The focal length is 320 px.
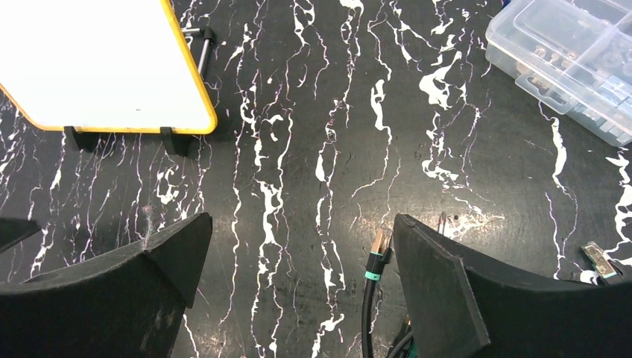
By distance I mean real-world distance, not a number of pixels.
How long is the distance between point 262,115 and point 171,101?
0.092m

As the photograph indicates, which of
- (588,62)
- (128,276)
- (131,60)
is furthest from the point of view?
(131,60)

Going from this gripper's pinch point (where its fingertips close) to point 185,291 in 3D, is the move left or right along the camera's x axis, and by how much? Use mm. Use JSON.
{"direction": "left", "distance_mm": 41}

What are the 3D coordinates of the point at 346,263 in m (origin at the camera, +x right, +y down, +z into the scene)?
(0.027, 0.072, 0.285)

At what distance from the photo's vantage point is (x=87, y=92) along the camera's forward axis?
13.66 inches

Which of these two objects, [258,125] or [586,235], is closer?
[586,235]

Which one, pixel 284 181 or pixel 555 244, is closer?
pixel 555 244

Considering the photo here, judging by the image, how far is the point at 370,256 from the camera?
0.887 ft

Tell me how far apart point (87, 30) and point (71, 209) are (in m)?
0.232

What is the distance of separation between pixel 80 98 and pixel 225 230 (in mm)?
224

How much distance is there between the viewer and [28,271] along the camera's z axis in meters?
0.404

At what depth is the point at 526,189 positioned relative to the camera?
0.255 m

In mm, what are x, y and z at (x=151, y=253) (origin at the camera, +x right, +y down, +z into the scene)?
(-49, 21, 95)

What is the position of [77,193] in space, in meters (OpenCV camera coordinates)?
(-0.307, 0.014, 0.410)

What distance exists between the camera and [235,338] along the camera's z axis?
0.301 meters

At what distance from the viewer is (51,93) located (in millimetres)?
366

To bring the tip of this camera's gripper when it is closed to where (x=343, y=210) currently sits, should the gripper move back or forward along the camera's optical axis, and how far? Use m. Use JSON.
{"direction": "forward", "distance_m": 0.148}

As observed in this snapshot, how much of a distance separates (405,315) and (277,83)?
0.859 feet

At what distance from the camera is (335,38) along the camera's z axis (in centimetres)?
34.4

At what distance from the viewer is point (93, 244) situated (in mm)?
382

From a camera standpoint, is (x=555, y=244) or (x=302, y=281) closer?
(x=555, y=244)

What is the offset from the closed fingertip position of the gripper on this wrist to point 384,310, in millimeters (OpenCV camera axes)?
(64, 88, 116)

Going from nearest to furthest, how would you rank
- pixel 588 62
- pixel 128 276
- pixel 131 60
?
1. pixel 128 276
2. pixel 588 62
3. pixel 131 60

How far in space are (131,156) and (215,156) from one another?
0.123m

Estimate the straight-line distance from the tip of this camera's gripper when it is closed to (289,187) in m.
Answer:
0.172

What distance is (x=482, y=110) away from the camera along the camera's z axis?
27.9cm

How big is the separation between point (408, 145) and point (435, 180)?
0.132 ft
